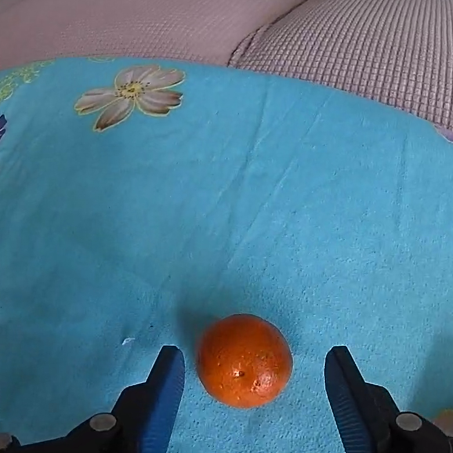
How wide is the smaller orange where the fingers would close on it? Reply in plain English. It measures about 3.4 cm.
Estimate how far from the lens the smaller orange is. Reply in plain English. 11.7 cm or so.
